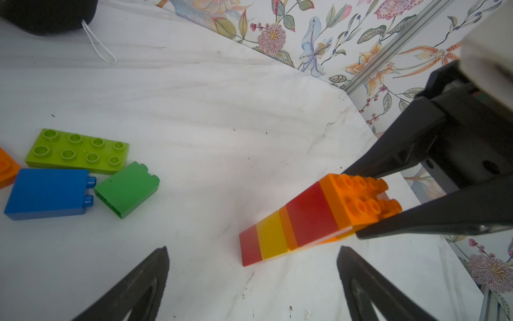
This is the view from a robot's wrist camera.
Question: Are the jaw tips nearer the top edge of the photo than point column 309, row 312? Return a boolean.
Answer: true

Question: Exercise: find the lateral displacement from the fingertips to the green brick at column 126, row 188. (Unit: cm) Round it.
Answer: 11 cm to the left

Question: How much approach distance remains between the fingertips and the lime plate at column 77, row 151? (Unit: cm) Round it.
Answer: about 8 cm

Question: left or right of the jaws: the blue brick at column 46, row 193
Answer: left

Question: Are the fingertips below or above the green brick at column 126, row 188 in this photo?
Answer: below

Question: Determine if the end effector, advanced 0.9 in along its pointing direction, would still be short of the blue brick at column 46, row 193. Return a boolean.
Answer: true

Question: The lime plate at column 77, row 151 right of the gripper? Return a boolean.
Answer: false

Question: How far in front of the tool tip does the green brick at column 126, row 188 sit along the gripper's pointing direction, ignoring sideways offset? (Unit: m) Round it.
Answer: about 0.07 m

